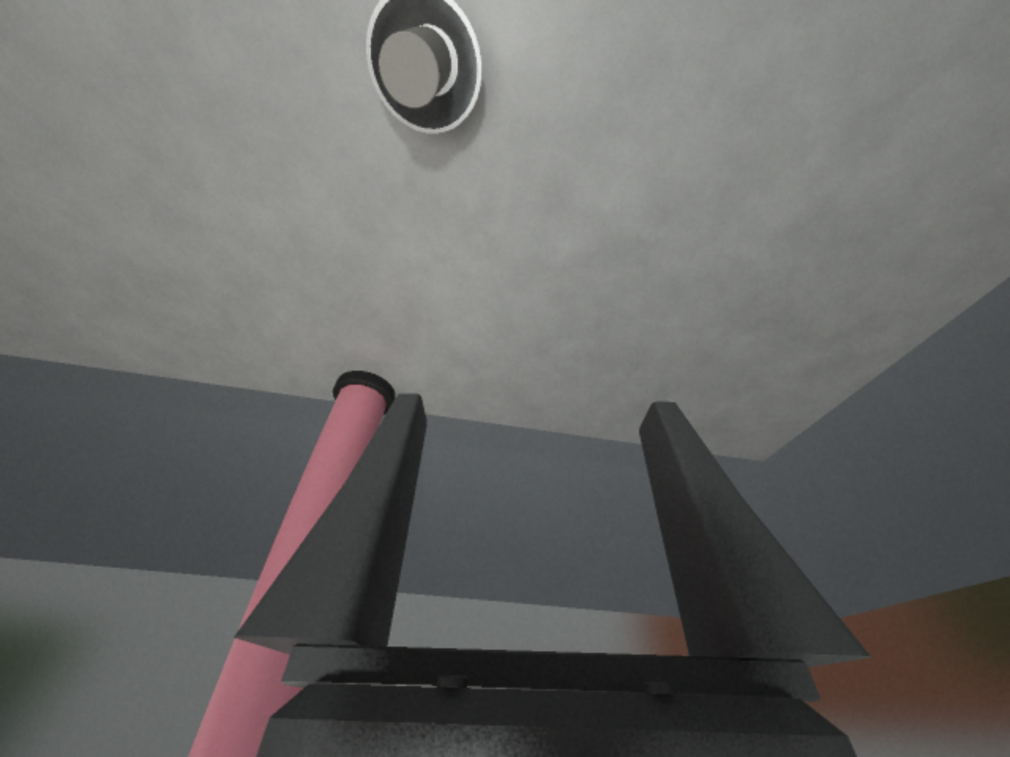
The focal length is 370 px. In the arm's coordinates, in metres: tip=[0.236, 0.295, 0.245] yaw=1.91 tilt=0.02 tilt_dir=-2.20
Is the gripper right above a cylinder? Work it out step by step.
Cylinder: pixel (415, 65)
Going straight down, the gripper lands at: (528, 145)
Error right in the image ≈ -0.078 m
Error up in the image ≈ 0.059 m
Image right, in the arm's axes = (cos(yaw), sin(yaw)) = (cos(1.91), sin(1.91)) = (-0.333, 0.943)
Image up, in the arm's axes = (-sin(yaw), cos(yaw)) = (-0.943, -0.333)
Move = error right × image right + error up × image up = -0.078 × (-0.333, 0.943) + 0.059 × (-0.943, -0.333) = (-0.030, -0.093) m
New position = tip + move = (0.236, 0.295) + (-0.030, -0.093) = (0.206, 0.202) m
Length of the move = √((-0.030)² + (-0.093)²) = 0.098 m
Lined up (within 0.02 m)? 0.098 ≥ 0.02, so no
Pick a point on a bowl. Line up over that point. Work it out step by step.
Bowl: pixel (460, 52)
Going straight down, the gripper lands at: (528, 145)
Error right in the image ≈ -0.056 m
Error up in the image ≈ 0.061 m
Image right, in the arm's axes = (cos(yaw), sin(yaw)) = (cos(1.91), sin(1.91)) = (-0.333, 0.943)
Image up, in the arm's axes = (-sin(yaw), cos(yaw)) = (-0.943, -0.333)
Move = error right × image right + error up × image up = -0.056 × (-0.333, 0.943) + 0.061 × (-0.943, -0.333) = (-0.039, -0.073) m
New position = tip + move = (0.236, 0.295) + (-0.039, -0.073) = (0.197, 0.222) m
Length of the move = √((-0.039)² + (-0.073)²) = 0.083 m
Lined up to begin with (within 0.02 m)? 0.083 ≥ 0.02, so no
